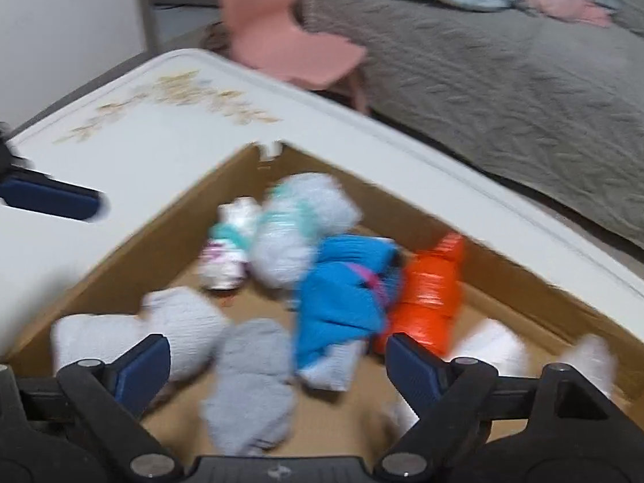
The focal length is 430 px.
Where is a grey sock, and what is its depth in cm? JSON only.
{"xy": [246, 413], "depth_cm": 18.7}
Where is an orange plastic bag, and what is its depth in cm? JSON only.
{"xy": [428, 305], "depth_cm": 22.0}
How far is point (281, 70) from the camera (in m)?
0.936
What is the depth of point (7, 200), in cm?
16.9
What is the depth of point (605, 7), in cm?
83.2
